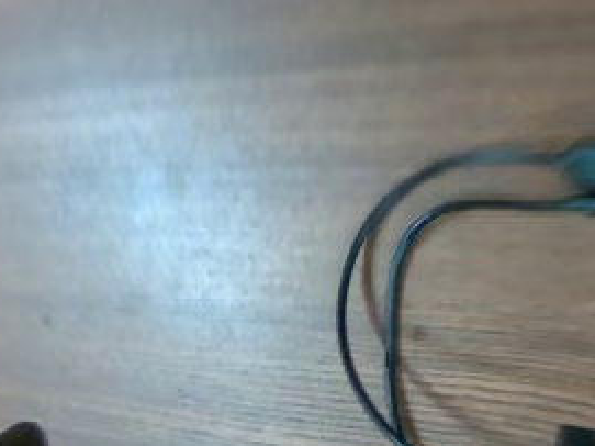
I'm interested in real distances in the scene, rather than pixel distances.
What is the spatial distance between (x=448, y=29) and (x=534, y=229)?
0.250ft

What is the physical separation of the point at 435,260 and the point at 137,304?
0.130m

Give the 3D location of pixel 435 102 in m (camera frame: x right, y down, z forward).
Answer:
(0.049, -0.043, 0.249)

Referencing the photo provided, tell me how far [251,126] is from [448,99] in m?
0.079

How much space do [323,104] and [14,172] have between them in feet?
0.532

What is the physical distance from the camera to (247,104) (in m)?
0.284

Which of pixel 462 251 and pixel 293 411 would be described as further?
pixel 293 411

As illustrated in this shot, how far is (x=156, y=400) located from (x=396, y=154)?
140 millimetres

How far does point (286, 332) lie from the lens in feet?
0.884

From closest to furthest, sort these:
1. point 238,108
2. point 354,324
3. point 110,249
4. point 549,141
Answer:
1. point 549,141
2. point 354,324
3. point 238,108
4. point 110,249

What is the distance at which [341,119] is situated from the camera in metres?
0.265

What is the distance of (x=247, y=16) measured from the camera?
28.6 cm

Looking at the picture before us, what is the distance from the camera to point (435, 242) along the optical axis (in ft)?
0.806

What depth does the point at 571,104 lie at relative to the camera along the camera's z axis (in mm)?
228

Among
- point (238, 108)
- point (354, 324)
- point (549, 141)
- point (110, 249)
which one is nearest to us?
point (549, 141)

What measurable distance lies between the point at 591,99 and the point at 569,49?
0.019 m

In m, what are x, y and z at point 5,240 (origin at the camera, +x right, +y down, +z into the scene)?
(-0.138, 0.008, 0.340)

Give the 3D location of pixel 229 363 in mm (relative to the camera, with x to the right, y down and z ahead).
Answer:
(-26, 55, 280)

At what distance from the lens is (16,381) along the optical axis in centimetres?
33.1

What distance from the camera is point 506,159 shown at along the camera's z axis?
0.236m

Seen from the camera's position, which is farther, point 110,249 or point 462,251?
point 110,249

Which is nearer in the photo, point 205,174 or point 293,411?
point 293,411

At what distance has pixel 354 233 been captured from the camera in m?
0.260
